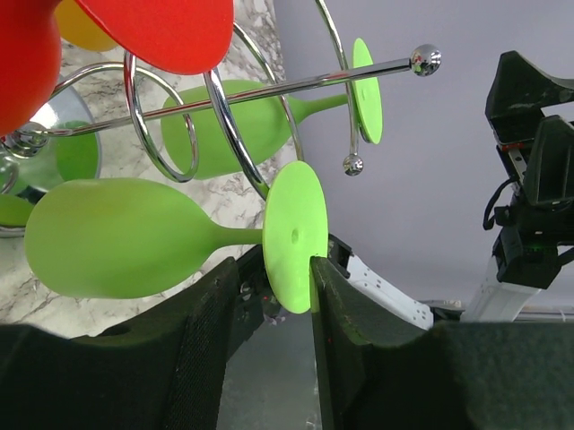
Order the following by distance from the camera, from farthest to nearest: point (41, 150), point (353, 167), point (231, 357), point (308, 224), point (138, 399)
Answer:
point (231, 357) → point (41, 150) → point (353, 167) → point (308, 224) → point (138, 399)

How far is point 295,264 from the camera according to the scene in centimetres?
17.4

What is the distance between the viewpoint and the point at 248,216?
0.597 meters

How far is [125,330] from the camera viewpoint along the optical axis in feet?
0.236

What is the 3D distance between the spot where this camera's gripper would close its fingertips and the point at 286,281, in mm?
18

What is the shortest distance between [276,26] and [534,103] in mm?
566

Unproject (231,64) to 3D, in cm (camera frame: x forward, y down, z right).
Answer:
(57.6, -25.6, -9.6)

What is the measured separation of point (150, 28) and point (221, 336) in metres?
0.088

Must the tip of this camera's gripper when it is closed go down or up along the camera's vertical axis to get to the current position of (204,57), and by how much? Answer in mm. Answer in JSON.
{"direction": "up", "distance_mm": 68}

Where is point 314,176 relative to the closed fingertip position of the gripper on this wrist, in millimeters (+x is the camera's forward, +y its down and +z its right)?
(40, -42, 20)

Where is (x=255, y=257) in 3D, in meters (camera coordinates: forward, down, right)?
(0.590, 0.063, -0.059)

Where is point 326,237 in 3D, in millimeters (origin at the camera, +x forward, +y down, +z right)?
(208, 11, 21)

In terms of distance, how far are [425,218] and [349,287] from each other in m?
0.756

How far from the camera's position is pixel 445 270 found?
82.3 cm

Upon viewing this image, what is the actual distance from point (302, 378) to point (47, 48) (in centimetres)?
75.0

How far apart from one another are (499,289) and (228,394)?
411mm

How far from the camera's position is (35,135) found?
25.4 centimetres

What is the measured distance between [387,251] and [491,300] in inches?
14.61

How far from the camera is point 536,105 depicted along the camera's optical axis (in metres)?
0.357

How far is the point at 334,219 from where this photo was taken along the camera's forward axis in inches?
34.95

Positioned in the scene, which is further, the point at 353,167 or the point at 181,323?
the point at 353,167

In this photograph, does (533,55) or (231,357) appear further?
(533,55)

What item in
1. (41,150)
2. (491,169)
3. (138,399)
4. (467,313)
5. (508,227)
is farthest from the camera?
(491,169)

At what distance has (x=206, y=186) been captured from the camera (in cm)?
49.7

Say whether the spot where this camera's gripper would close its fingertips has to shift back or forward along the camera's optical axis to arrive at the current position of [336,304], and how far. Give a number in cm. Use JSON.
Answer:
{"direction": "back", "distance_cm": 5.8}

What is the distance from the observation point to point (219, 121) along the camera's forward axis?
0.421 ft

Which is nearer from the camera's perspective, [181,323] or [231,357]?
[181,323]
